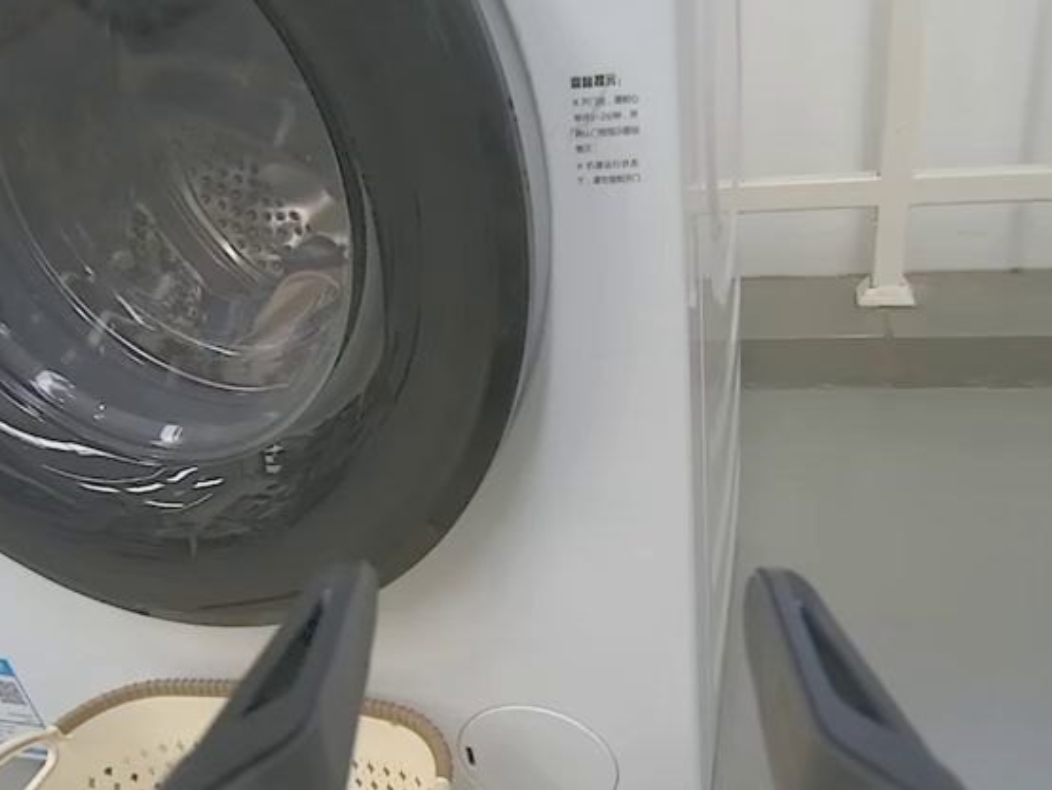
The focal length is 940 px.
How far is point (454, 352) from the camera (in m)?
0.421
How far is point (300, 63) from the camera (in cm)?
40.0
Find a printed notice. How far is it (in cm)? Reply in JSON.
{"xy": [602, 101], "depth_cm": 39.4}
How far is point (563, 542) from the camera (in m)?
0.513
